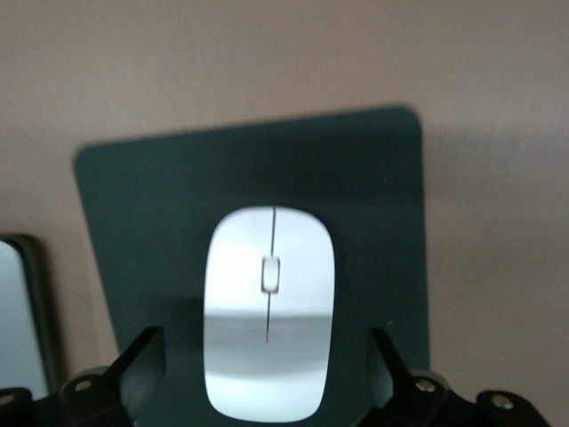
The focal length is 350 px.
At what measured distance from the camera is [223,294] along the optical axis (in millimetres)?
153

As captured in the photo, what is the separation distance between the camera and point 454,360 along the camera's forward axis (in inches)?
7.10

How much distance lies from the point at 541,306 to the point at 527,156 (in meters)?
0.078

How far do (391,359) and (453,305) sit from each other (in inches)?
2.72

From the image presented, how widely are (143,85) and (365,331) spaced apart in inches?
6.21

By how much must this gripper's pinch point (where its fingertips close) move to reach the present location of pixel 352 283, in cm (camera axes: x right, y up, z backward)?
(4.3, 3.0, -0.6)

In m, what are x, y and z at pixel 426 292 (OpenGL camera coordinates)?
(0.070, -0.037, -0.172)

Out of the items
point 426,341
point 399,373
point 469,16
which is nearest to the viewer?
point 399,373

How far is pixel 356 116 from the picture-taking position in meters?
0.154

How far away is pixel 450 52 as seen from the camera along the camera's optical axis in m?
0.149

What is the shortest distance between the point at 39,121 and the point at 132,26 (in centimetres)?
6.0

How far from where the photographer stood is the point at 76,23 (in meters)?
0.146

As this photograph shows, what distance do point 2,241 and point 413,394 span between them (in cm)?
17.8

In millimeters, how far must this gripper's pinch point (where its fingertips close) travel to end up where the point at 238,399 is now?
29

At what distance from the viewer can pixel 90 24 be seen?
14.6cm

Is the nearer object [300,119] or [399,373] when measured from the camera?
[399,373]

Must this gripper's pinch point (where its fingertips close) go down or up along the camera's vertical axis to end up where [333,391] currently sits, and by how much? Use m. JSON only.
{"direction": "down", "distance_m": 0.031}

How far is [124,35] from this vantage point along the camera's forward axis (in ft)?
0.482

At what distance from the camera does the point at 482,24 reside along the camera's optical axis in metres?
0.147

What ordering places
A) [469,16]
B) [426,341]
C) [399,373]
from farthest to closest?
[426,341] → [469,16] → [399,373]

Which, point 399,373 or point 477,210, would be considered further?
point 477,210

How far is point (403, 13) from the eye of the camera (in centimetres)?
14.6

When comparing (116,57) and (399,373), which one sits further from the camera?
(116,57)

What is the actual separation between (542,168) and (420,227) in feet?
0.205

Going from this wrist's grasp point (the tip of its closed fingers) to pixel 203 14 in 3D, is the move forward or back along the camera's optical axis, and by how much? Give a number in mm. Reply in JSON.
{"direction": "back", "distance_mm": 19}

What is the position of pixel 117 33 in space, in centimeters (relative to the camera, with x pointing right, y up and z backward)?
(-7.3, 7.9, -14.7)

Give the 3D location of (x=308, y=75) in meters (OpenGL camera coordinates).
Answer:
(0.009, 0.062, -0.151)
